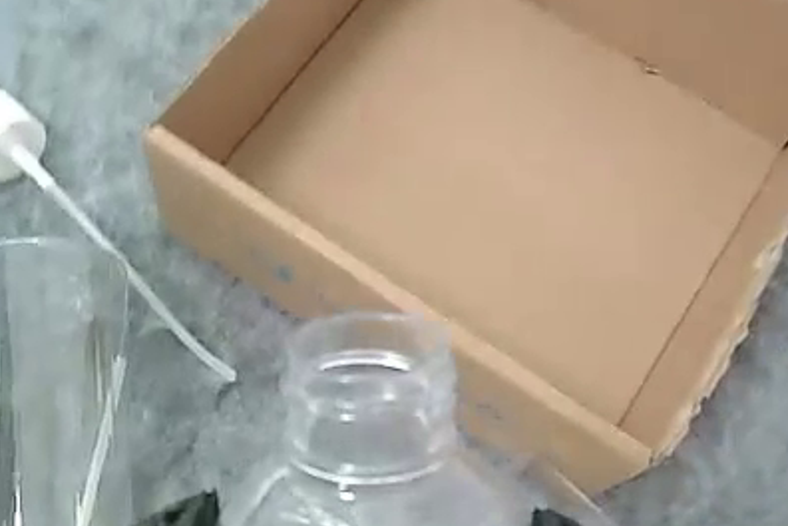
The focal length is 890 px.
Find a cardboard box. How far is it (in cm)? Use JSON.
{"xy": [546, 164], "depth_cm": 31.5}
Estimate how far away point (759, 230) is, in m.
0.28
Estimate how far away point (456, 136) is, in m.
0.32
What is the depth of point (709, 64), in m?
0.30
